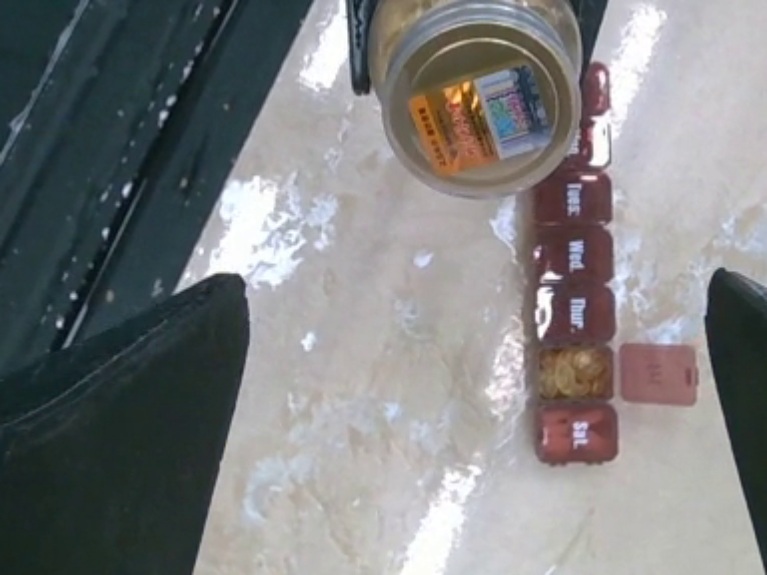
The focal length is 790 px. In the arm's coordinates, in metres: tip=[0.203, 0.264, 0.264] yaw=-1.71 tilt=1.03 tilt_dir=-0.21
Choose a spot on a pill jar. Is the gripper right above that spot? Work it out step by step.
Pill jar: pixel (474, 32)
Going straight down, the gripper lands at: (422, 305)
Offset right in the image ≈ -0.002 m
Offset up in the image ≈ 0.047 m
Image right, in the arm's axes = (cos(yaw), sin(yaw)) = (cos(-1.71), sin(-1.71)) = (-0.139, -0.990)
Image up, in the arm's axes = (-sin(yaw), cos(yaw)) = (0.990, -0.139)
Move = offset right * image right + offset up * image up = -0.002 * (-0.139, -0.990) + 0.047 * (0.990, -0.139) = (0.047, -0.005) m
Target = tip + move = (0.203, 0.264) + (0.047, -0.005) = (0.250, 0.259) m
Length of the move = sqrt(0.047^2 + (-0.005)^2) = 0.047 m
Lined up (within 0.02 m)? 0.047 >= 0.02, so no
